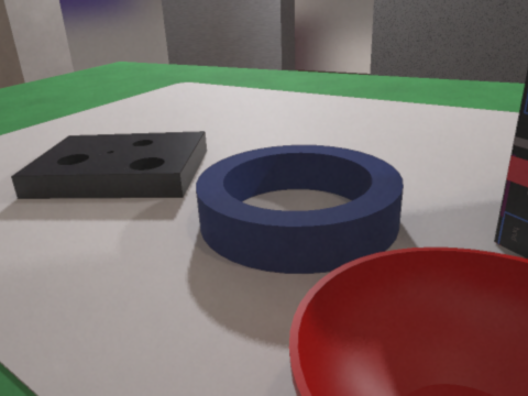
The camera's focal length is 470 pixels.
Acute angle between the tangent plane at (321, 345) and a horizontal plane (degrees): 56
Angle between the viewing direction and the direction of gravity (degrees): 65
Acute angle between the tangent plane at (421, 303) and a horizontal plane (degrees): 54
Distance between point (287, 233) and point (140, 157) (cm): 14.7
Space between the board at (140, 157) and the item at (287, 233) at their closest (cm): 2.2
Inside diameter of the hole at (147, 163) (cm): 2.3
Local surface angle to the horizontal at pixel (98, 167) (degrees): 0
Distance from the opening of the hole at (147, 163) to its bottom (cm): 0.8
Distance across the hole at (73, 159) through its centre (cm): 2.2
